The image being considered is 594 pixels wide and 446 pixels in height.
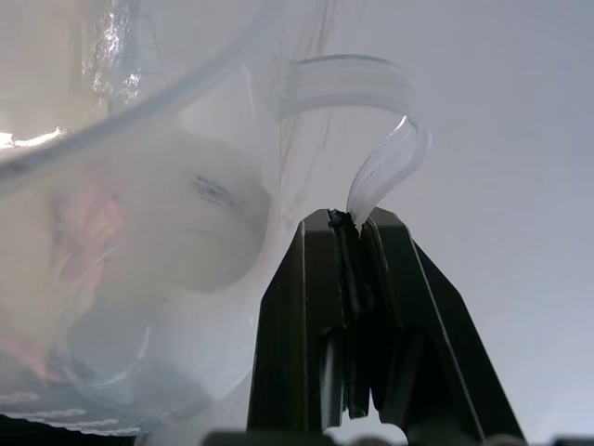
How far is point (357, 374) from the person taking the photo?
66 mm

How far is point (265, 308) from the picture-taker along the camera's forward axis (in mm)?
64

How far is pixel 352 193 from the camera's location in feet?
0.28

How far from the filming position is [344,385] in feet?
0.21

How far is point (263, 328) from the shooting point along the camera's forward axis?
0.06m

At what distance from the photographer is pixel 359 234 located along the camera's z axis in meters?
0.08

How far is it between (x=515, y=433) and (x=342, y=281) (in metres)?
0.04

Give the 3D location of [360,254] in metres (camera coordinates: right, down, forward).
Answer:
(0.013, 0.007, 0.073)

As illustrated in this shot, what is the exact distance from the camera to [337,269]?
2.65 inches

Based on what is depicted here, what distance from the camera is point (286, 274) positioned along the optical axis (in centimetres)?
6.7

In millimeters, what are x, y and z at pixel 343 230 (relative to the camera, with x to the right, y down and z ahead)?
(10, 2, 77)

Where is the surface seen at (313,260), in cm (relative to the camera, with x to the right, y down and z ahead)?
(0.3, 0.8, 6.9)

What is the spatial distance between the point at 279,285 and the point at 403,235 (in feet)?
0.09

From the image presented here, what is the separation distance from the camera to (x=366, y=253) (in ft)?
0.24
